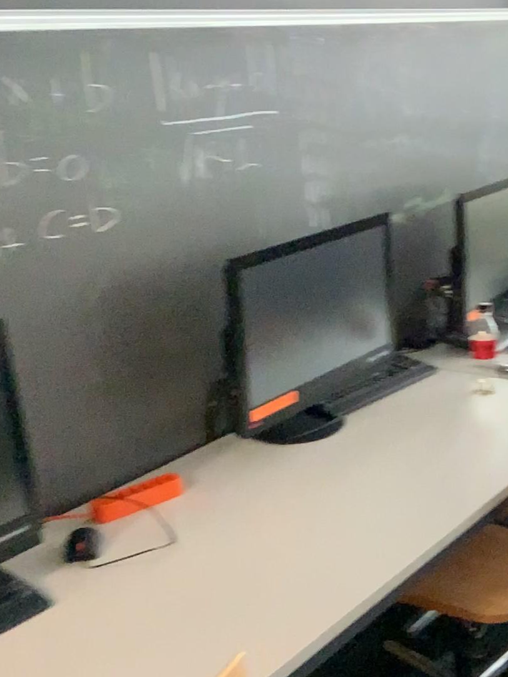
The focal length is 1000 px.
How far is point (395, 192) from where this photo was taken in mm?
2814

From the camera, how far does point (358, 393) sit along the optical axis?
2.51 m

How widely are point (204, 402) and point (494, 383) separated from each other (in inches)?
30.8

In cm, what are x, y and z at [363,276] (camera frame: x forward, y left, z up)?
(235, -26, 15)

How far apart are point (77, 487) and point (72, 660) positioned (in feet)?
1.92

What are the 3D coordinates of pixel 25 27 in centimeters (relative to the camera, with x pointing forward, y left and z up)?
(185, 41, 56)

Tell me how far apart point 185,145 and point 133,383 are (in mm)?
525

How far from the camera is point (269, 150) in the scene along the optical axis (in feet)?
7.84

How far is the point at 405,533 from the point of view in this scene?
5.90ft

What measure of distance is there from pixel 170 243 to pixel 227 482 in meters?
0.53

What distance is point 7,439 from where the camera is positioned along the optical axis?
165 centimetres

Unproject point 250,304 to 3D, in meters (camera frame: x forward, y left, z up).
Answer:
(2.09, 0.01, 0.07)

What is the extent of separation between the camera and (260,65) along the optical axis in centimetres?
233

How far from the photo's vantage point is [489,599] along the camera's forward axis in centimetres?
212

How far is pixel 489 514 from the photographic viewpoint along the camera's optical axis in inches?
93.9

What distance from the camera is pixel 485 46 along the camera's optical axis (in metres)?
3.13

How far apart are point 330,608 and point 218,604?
188mm
